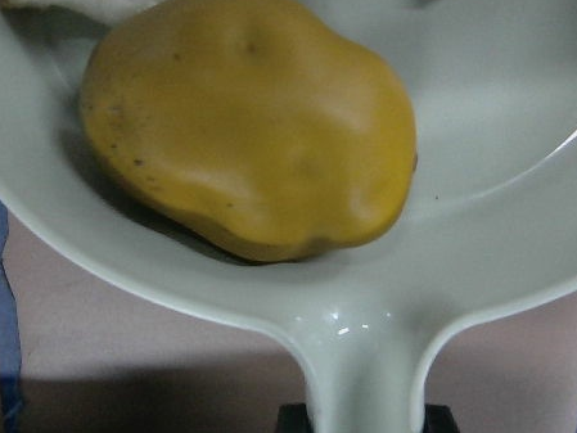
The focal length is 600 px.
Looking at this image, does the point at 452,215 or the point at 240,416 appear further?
the point at 240,416

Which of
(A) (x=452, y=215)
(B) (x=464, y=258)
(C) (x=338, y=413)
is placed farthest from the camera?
(A) (x=452, y=215)

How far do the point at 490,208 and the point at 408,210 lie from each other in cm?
2.6

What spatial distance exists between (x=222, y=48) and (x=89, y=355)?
0.151 metres

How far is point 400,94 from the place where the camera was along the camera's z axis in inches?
6.00

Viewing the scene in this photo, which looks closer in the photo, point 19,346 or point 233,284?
point 233,284

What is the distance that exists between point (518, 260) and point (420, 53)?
0.076 m

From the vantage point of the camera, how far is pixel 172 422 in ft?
0.812

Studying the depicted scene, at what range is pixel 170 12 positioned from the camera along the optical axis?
0.146 metres

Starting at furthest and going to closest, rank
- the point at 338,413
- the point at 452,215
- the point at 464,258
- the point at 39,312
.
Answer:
the point at 39,312, the point at 452,215, the point at 464,258, the point at 338,413

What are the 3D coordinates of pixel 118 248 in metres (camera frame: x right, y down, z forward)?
(-0.041, 0.008, 0.148)

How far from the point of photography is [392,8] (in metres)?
0.191

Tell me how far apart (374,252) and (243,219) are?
0.048m

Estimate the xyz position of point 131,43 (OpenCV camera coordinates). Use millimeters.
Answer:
(-38, -42, 148)

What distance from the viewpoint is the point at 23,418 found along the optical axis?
0.817ft

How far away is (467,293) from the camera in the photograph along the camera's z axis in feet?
0.495

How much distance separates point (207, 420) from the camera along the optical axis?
24.7cm

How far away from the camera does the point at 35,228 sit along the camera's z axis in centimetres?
13.9

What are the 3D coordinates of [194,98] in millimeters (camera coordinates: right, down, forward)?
(-22, -27, 141)

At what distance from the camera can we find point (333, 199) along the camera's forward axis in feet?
0.472

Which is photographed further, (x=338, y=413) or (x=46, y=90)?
(x=46, y=90)

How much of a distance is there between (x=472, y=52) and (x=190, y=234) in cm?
10.7

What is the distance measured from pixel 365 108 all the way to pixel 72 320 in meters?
0.153
